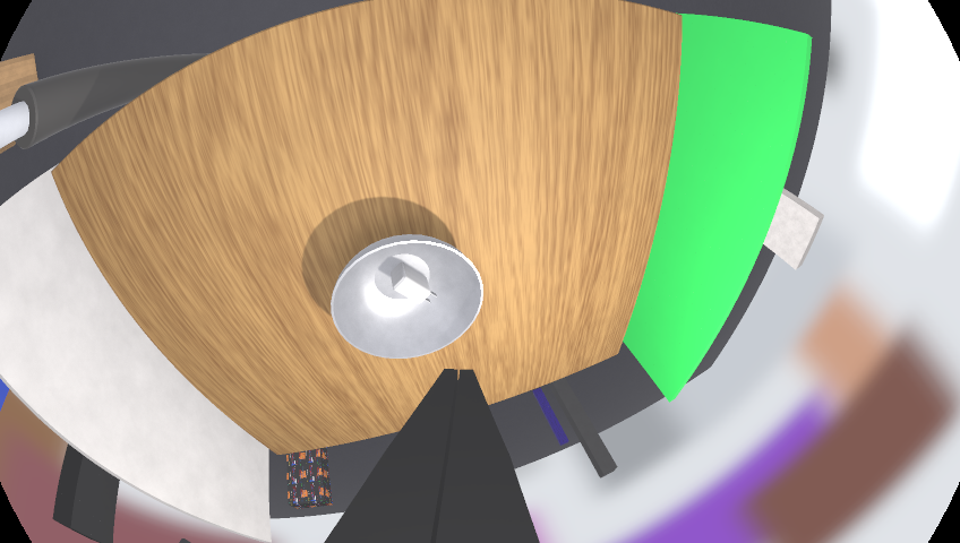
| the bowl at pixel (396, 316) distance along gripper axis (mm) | 302 |
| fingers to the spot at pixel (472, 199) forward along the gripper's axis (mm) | 304 |
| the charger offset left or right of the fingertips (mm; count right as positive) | -81 |
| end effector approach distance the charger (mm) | 260 |
